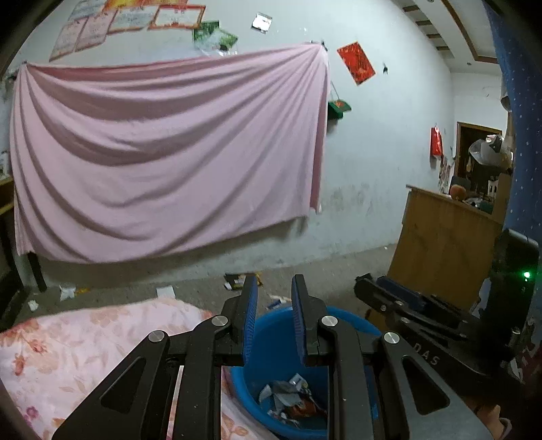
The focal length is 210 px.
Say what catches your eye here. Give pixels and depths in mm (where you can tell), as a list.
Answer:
- blue bucket (271,342): 346 mm
- floral cloth (84,346)
- wooden cabinet (441,244): 517 mm
- pink sheet (162,152): 795 mm

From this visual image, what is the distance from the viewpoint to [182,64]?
665 millimetres

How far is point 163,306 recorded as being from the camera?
278mm

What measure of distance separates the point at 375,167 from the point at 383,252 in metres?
0.813

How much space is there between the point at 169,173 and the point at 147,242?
0.336m

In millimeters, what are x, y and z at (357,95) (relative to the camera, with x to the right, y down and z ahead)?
(611, -953, 1178)

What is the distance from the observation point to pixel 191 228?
3.041 ft

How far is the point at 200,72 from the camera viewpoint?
2.369 ft

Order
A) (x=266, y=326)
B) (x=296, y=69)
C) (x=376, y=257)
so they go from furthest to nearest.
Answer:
(x=376, y=257), (x=296, y=69), (x=266, y=326)

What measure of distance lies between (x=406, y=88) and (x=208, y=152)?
198.8cm

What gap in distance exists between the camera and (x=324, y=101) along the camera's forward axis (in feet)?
3.307

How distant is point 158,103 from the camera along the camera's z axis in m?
0.696

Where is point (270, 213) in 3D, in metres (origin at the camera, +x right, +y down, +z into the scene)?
(-0.007, -0.081, 1.113)

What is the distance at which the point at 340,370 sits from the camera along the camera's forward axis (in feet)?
0.161

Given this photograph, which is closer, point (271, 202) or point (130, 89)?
point (130, 89)

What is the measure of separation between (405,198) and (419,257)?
156.9cm

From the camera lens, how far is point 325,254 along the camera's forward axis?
153.3cm

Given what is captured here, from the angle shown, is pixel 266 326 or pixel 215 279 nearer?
pixel 266 326
